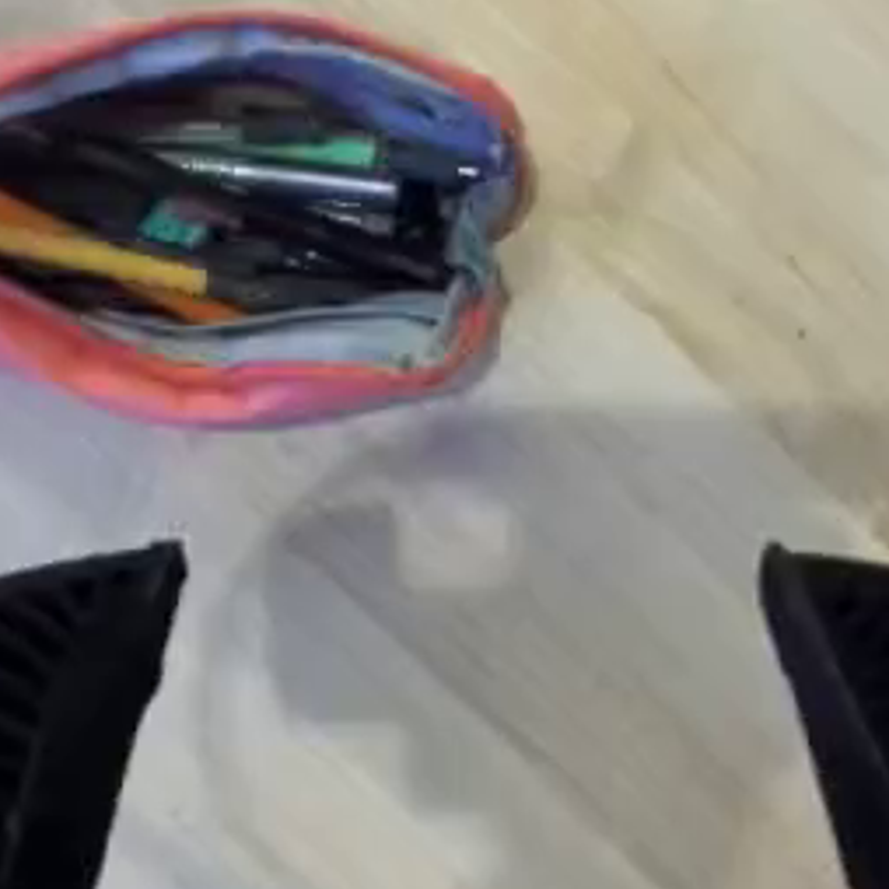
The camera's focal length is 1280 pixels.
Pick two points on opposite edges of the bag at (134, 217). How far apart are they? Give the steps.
Actual size ≈ 10.4 cm
Opposite edges: (112, 27), (159, 420)
Size in the image = √((159 - 112)² + (420 - 27)²) = 396 px
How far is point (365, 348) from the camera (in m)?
0.352
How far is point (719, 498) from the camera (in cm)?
43.2
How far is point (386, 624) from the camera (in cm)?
43.0
